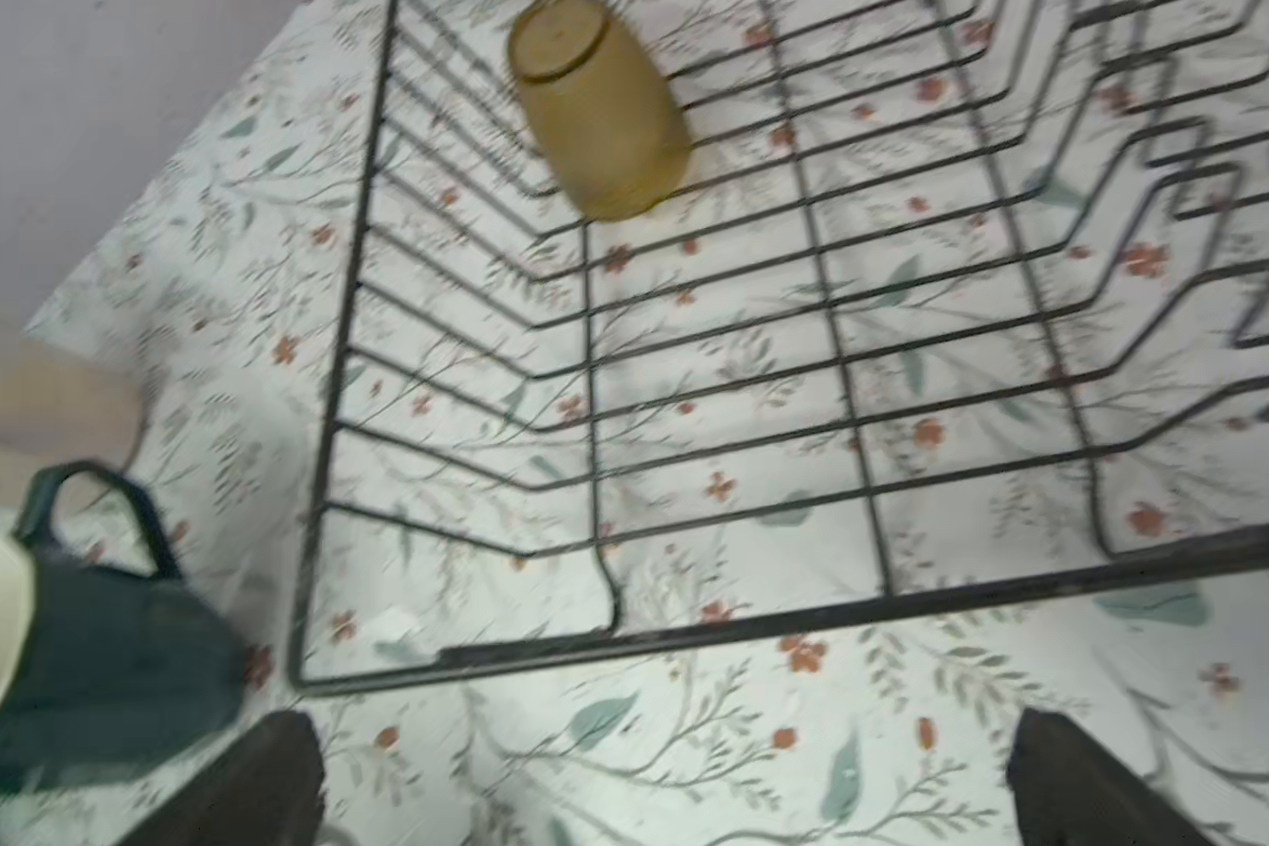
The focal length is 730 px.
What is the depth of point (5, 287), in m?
0.560
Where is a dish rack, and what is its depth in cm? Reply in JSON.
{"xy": [1177, 247], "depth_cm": 29.3}
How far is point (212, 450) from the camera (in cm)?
41.5
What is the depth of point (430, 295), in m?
0.413
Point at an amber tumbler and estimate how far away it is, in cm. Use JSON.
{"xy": [593, 91], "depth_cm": 30.9}
